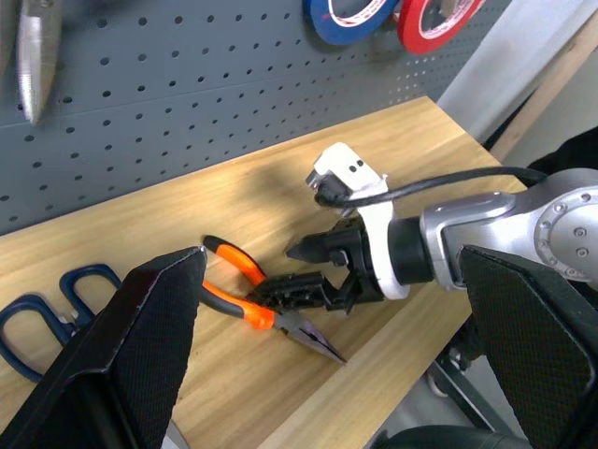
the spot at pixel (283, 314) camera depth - 12 inches.
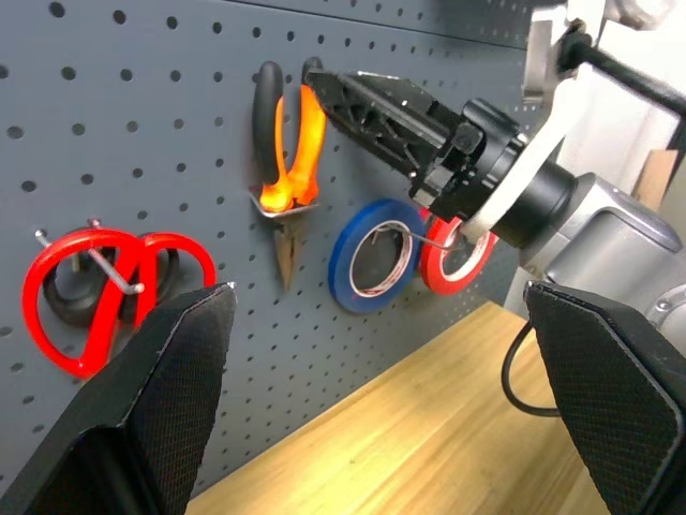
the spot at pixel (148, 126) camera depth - 9 inches.
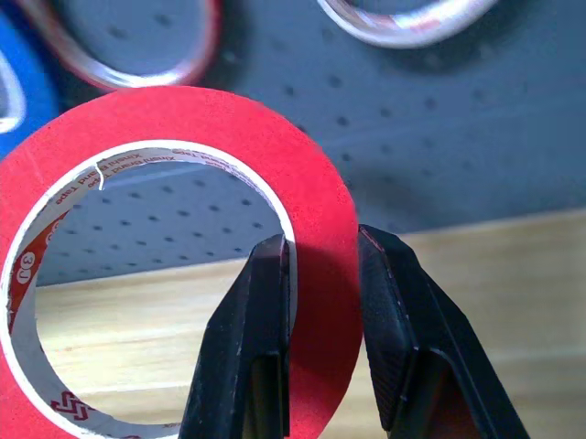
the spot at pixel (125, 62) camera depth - 7 inches.
